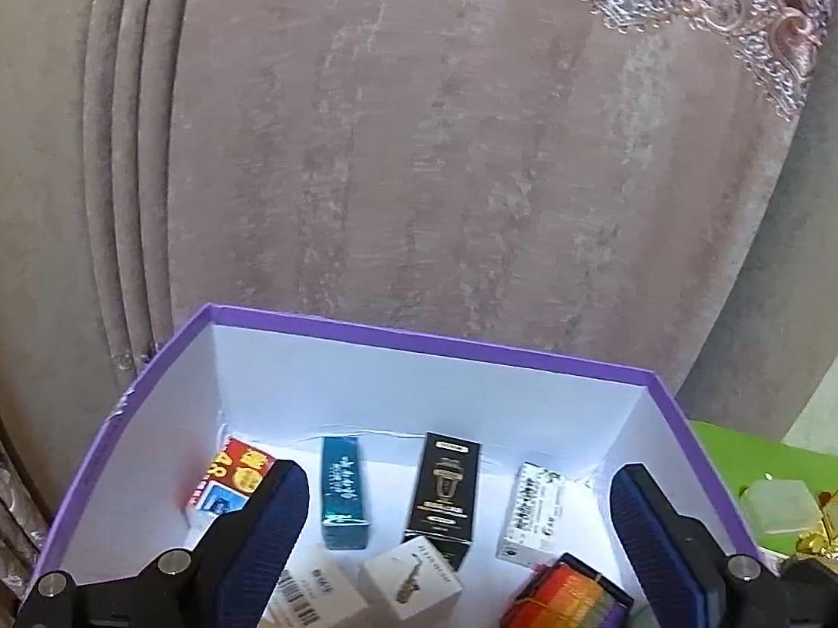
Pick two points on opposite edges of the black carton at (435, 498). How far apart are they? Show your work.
Physical size ≈ 3.7 cm
Edges: (413, 494), (474, 506)
Size in pixels = √((474 - 413)² + (506 - 494)²) = 62 px
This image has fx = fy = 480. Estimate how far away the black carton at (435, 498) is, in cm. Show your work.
Distance = focal length · physical size / size in pixels = 480 · 3.7 / 62 = 28.6 cm
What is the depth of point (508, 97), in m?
0.503
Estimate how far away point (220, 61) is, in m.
0.478
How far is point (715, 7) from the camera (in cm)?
43.4
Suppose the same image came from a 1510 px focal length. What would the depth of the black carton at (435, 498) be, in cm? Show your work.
Distance = focal length · physical size / size in pixels = 1510 · 3.7 / 62 = 90.1 cm
